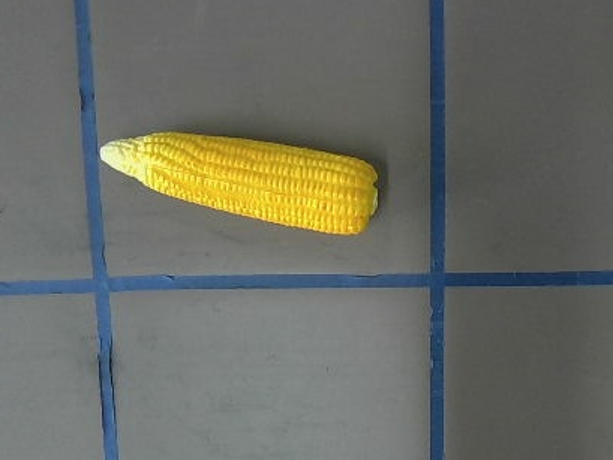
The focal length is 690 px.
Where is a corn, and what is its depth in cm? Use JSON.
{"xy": [246, 182], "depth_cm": 43.5}
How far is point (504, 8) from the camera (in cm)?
45.8
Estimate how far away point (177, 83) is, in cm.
47.3
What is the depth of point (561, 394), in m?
0.493
